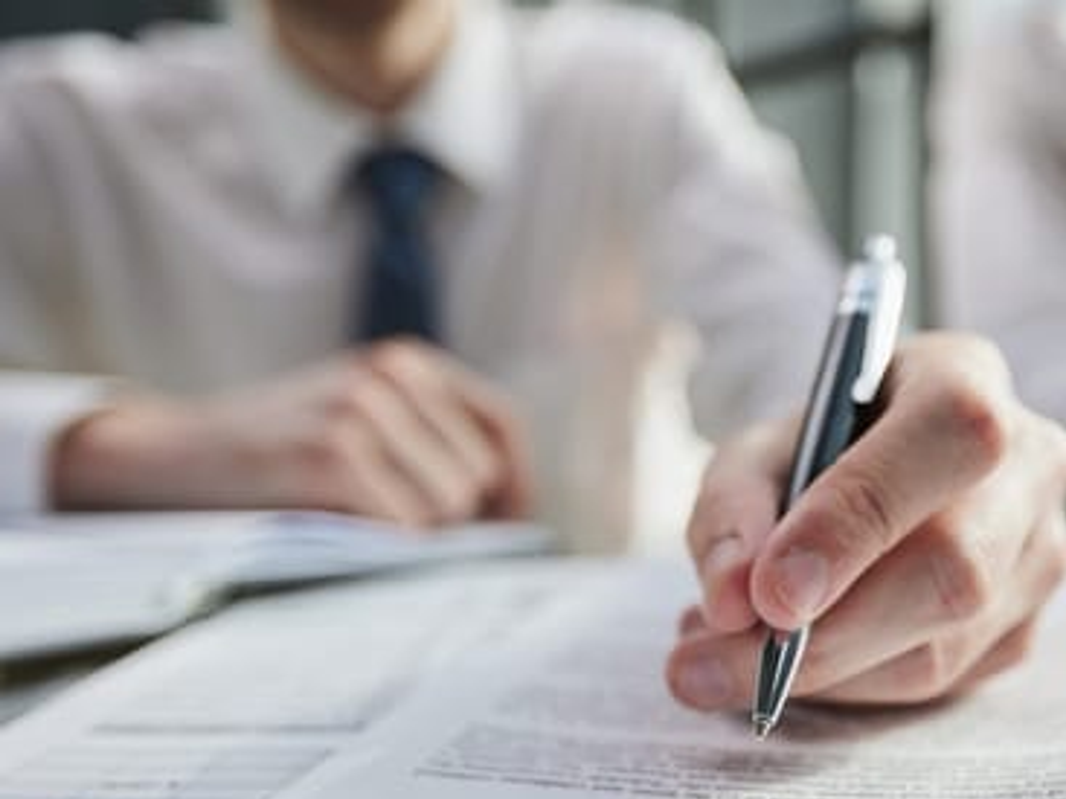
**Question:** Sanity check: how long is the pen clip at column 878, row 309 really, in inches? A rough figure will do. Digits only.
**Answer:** 2

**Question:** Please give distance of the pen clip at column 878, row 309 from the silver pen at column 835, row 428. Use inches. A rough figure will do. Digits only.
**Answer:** 2

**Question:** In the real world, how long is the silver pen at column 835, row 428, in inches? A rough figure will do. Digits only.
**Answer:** 5

